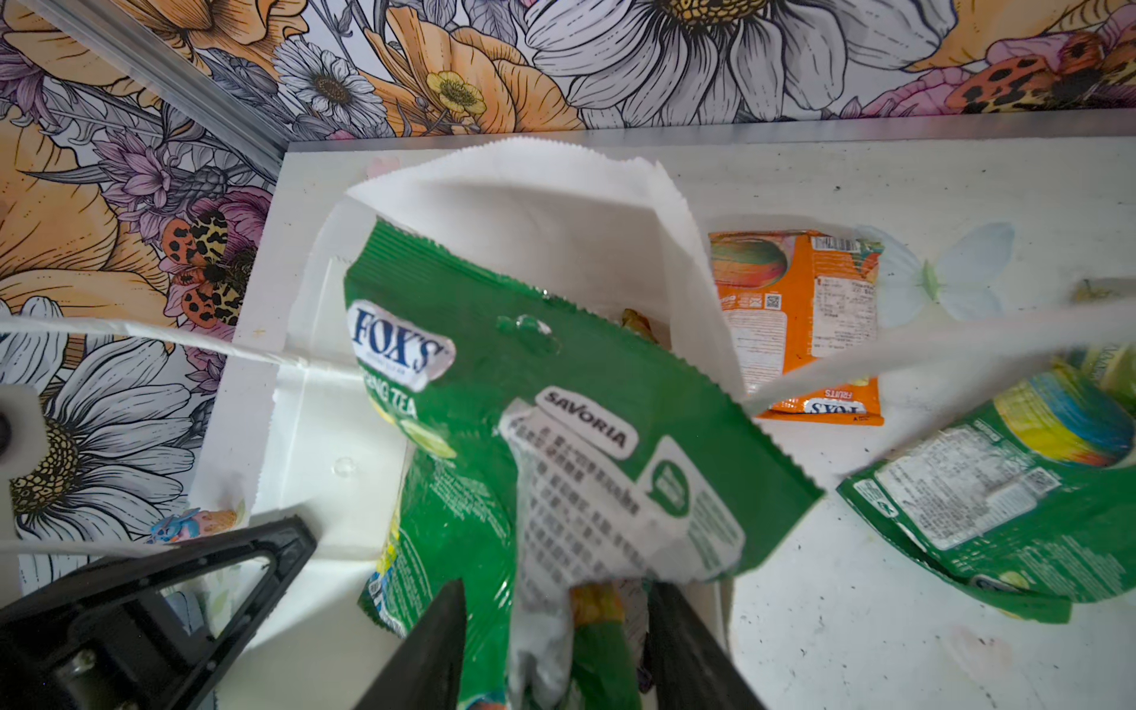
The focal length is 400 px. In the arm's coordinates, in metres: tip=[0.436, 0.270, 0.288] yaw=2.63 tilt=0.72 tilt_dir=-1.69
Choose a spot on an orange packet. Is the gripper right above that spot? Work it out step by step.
Orange packet: at (799, 307)
Spot straight below the gripper: (552, 604)
Offset right in the image ~ 0.121 m
Offset up in the image ~ 0.137 m
Image right, in the arm's axes = (cos(yaw), sin(yaw)) = (cos(2.63), sin(2.63)) = (-0.872, 0.490)
Image up, in the arm's axes = (-sin(yaw), cos(yaw)) = (-0.490, -0.872)
Move = offset right * image right + offset up * image up = 0.121 * (-0.872, 0.490) + 0.137 * (-0.490, -0.872) = (-0.173, -0.060) m
New position = tip + move = (0.436, 0.270) + (-0.173, -0.060) = (0.263, 0.210) m
Distance to move = sqrt((-0.173)**2 + (-0.060)**2) = 0.183 m
Lined up (within 0.02 m)? 0.183 >= 0.02, so no
